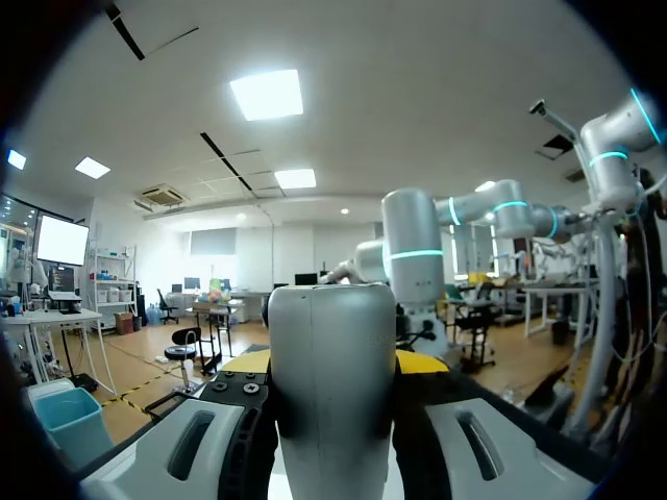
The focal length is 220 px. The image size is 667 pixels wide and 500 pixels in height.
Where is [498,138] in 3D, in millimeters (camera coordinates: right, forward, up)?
(2046, 1957, 1532)

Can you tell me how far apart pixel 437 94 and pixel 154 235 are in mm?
5970

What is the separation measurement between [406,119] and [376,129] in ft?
1.241

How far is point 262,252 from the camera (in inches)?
192.45

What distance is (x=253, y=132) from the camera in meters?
2.062

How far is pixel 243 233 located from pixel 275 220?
0.853 meters

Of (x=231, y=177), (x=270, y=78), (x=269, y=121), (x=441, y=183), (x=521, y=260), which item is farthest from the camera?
(x=521, y=260)

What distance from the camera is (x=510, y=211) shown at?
1.682ft

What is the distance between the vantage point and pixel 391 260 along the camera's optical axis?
35.0 cm

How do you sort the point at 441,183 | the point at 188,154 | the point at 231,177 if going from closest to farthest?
the point at 188,154 < the point at 231,177 < the point at 441,183

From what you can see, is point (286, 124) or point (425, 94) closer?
point (425, 94)

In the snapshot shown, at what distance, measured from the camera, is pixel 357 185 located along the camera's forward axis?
375.6cm

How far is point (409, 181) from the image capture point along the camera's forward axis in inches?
139.08

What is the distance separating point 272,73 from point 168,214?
4.127 metres

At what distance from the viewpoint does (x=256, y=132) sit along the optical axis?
6.812 ft

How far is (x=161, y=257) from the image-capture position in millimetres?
4111

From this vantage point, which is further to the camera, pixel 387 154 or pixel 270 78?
pixel 387 154

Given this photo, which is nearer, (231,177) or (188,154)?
(188,154)

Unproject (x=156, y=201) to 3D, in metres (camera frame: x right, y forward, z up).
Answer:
(-3.565, 3.141, 1.102)

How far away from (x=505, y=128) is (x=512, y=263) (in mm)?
3698

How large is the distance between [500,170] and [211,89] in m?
4.102

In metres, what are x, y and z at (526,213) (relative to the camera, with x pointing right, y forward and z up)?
(0.581, 0.487, 0.138)

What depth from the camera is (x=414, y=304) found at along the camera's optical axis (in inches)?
12.66
